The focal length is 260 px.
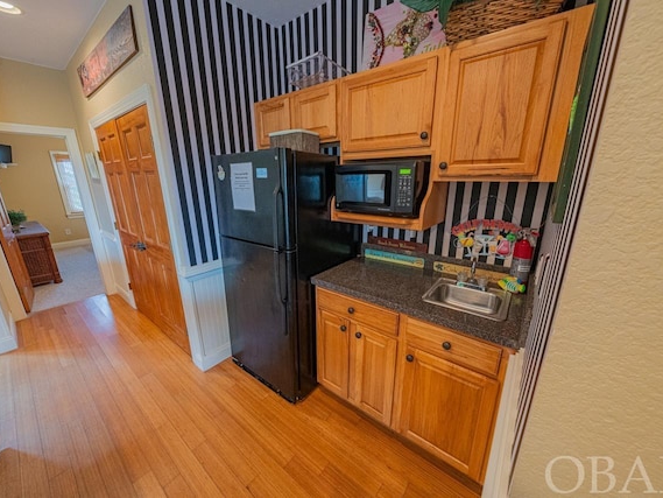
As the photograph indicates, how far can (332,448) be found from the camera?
151 centimetres

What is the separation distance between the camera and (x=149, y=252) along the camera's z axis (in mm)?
2396

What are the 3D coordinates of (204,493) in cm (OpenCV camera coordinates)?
(-64, 124, 129)

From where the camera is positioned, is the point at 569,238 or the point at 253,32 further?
the point at 253,32

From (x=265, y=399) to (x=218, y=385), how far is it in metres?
0.41

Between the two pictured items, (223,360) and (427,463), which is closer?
(427,463)

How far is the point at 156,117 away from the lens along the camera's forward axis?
5.56 ft

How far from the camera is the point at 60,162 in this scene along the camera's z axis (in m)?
5.63

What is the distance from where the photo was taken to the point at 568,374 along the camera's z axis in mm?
390

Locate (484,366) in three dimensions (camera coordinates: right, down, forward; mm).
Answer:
(648, 501, 1105)

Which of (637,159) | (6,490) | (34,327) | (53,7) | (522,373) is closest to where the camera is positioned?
(637,159)

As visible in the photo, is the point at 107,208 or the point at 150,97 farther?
the point at 107,208

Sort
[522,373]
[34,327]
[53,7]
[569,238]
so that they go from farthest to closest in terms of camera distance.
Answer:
[34,327] > [53,7] > [522,373] > [569,238]

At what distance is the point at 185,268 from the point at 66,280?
362 centimetres

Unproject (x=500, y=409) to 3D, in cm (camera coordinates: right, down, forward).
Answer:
(65, 62, 99)

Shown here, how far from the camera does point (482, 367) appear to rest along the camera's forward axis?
111cm

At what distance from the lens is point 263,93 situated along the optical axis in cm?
214

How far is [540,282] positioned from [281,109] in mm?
1854

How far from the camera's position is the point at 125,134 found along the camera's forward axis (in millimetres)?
2142

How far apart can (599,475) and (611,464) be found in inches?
1.2

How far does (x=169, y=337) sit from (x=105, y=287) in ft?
5.77

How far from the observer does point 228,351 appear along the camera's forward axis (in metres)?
2.28

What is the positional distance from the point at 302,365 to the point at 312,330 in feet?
0.81
